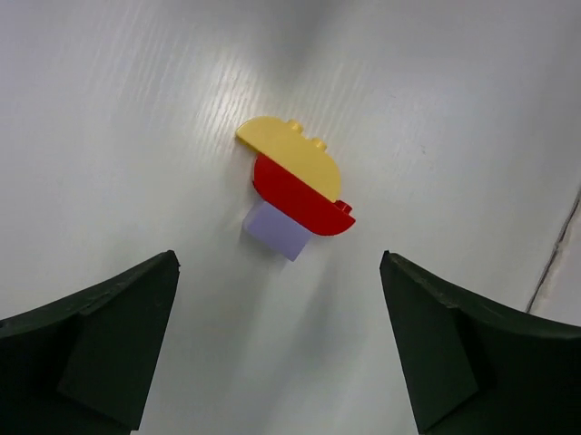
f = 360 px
State the distance between the gripper fingertips and the yellow curved brick seen at (279, 140). No need to be exact. Answer in a sentence.
Answer:
The distance separating the yellow curved brick seen at (279, 140) from the fingertips is 3 inches.
Sighting down the gripper, is the lilac brick seen at (285, 236) within 0.43 inches of that line?
Answer:
No
